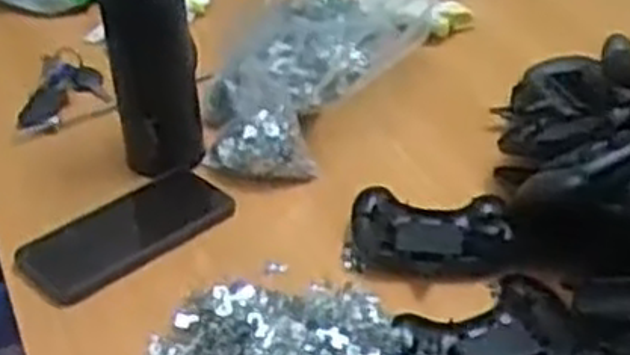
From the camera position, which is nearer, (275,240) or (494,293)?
(494,293)

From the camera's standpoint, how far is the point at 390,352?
0.725 m

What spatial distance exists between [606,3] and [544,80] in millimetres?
237

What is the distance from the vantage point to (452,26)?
1149 millimetres

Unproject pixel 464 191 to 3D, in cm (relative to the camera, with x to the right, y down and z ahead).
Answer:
(12.5, 1.1, 88.8)

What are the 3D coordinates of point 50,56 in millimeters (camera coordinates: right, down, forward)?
(-284, -130, 1170)

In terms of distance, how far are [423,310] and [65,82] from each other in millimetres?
524

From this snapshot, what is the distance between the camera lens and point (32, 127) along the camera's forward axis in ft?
3.559

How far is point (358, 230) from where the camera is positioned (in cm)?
87.4

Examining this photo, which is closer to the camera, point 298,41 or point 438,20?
point 298,41

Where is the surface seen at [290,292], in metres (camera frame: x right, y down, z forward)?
(-0.019, 0.089, 0.827)

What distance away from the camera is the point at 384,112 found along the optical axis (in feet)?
3.309

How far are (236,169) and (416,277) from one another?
213 mm

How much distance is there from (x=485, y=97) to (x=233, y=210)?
25.6cm

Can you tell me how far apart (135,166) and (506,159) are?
0.336 m

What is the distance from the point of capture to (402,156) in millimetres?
951

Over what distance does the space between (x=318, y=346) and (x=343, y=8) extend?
0.489 metres

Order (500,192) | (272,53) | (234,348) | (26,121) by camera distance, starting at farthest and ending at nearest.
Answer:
(26,121)
(272,53)
(500,192)
(234,348)

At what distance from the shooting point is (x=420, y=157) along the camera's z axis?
37.12 inches

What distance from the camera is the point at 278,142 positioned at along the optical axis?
0.928 meters

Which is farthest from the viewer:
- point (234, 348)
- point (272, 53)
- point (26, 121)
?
point (26, 121)

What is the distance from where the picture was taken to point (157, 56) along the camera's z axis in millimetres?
916

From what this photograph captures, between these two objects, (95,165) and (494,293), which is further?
(95,165)
